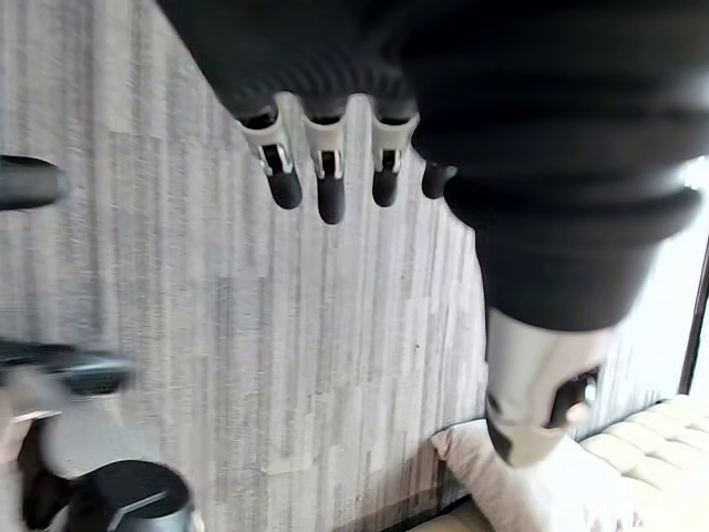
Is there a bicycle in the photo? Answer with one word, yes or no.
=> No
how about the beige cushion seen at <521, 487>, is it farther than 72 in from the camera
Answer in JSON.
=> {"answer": false}
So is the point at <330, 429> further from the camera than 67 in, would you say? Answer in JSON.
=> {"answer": false}
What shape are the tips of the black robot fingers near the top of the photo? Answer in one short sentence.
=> The fingertips are rounded.
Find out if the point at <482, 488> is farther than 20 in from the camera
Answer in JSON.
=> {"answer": true}
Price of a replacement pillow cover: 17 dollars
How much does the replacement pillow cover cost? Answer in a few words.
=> 17 dollars
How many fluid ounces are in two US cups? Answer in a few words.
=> 16 fluid ounces
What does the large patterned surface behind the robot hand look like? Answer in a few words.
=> Grey with streaky stripes
